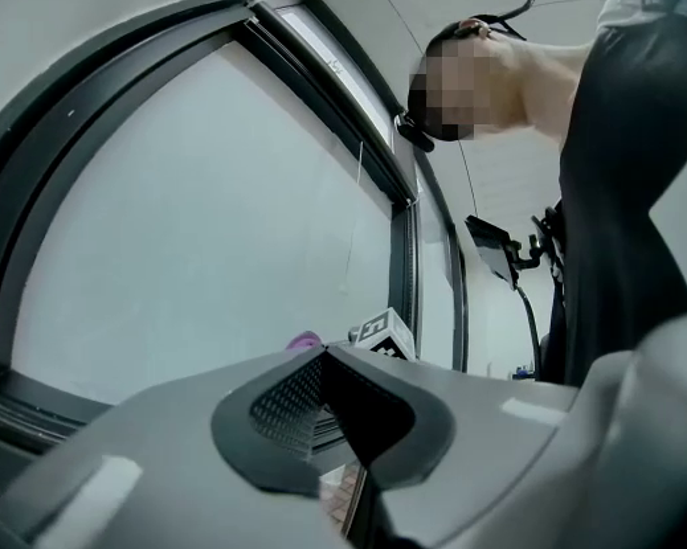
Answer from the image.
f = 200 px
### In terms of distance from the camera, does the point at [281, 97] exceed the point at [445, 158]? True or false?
False.

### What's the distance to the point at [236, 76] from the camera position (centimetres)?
25.9 centimetres.

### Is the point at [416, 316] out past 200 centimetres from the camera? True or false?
False.

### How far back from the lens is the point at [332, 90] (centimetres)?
37.2 centimetres.

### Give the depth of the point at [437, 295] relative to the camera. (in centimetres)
138.1 centimetres.

